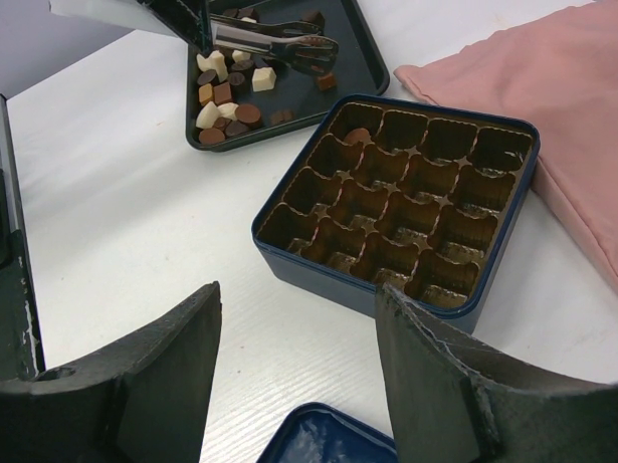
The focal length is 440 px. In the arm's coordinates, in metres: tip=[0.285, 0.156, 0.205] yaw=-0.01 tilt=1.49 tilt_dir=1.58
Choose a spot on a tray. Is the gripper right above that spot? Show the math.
Tray: at (390, 208)
Where the gripper would land: (362, 419)
Error right in the image: about 0.039 m
Error up in the image: about 0.154 m
Image right, in the arm's axes = (cos(yaw), sin(yaw)) = (cos(-0.01), sin(-0.01)) = (1.000, -0.010)
Image up, in the arm's axes = (-sin(yaw), cos(yaw)) = (0.010, 1.000)
Move = error right * image right + error up * image up = 0.039 * (1.000, -0.010) + 0.154 * (0.010, 1.000) = (0.041, 0.154) m
Goal = tip + move = (0.285, 0.156) + (0.041, 0.154) = (0.326, 0.310) m
Distance to move = sqrt(0.041^2 + 0.154^2) = 0.159 m
Lined up (within 0.02 m)? 0.159 >= 0.02, so no
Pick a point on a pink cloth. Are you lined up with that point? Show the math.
Pink cloth: at (609, 72)
Where the gripper would land: (362, 419)
Error right in the image: about 0.242 m
Error up in the image: about 0.266 m
Image right, in the arm's axes = (cos(yaw), sin(yaw)) = (cos(-0.01), sin(-0.01)) = (1.000, -0.010)
Image up, in the arm's axes = (-sin(yaw), cos(yaw)) = (0.010, 1.000)
Move = error right * image right + error up * image up = 0.242 * (1.000, -0.010) + 0.266 * (0.010, 1.000) = (0.245, 0.264) m
Goal = tip + move = (0.285, 0.156) + (0.245, 0.264) = (0.530, 0.420) m
Distance to move = sqrt(0.245^2 + 0.264^2) = 0.360 m
Lined up (within 0.02 m)? 0.360 >= 0.02, so no
